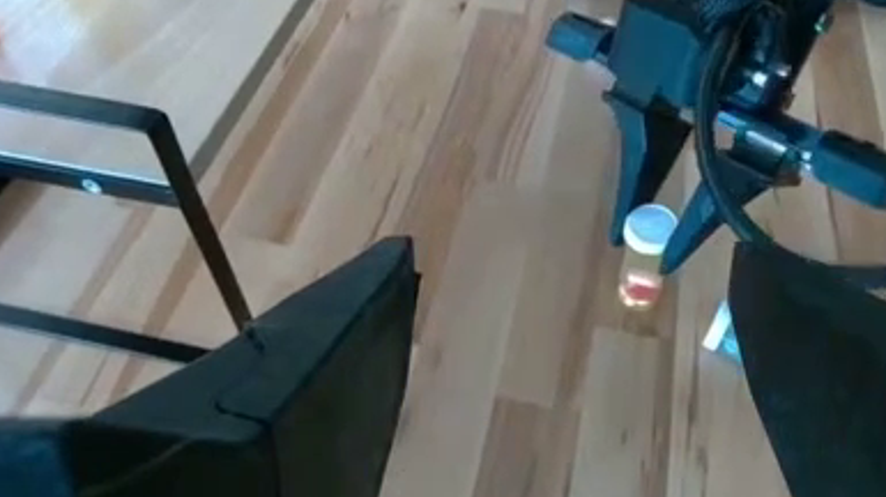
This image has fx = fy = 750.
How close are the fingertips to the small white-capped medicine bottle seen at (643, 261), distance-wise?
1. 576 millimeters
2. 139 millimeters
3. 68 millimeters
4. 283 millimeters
4.
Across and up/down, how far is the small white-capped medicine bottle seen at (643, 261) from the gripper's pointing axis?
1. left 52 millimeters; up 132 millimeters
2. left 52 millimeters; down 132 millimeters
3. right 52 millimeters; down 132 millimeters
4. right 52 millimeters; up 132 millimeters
3.
